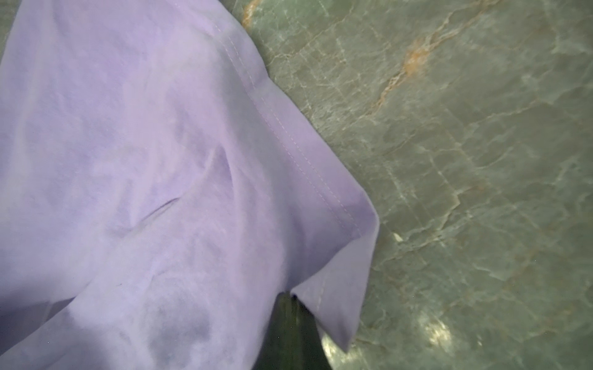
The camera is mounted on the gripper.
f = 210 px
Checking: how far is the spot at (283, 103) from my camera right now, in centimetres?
Somewhere near 13.2 cm.
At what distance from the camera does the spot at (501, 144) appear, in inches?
It's 4.1 in away.
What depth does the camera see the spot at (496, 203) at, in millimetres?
About 101 mm.
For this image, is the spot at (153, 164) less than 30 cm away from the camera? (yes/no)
yes
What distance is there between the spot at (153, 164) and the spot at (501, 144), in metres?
About 0.200 m apart.
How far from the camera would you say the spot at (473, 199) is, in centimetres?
10.4 cm, roughly.
